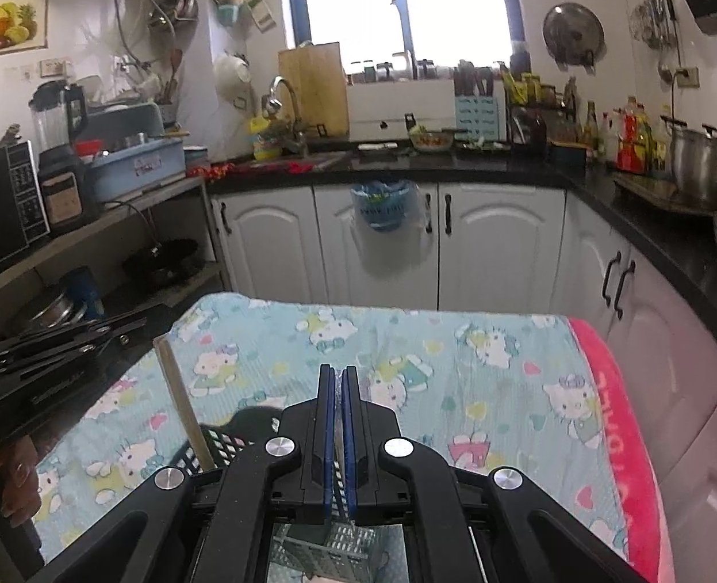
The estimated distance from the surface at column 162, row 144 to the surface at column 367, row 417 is 126 centimeters.
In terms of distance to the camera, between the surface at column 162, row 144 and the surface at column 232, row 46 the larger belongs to the surface at column 232, row 46.
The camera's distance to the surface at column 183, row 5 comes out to 99 centimeters.
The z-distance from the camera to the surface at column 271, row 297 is 141 centimeters.
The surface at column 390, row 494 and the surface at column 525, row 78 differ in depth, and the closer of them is the surface at column 390, row 494.
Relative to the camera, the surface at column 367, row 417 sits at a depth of 10 centimeters.
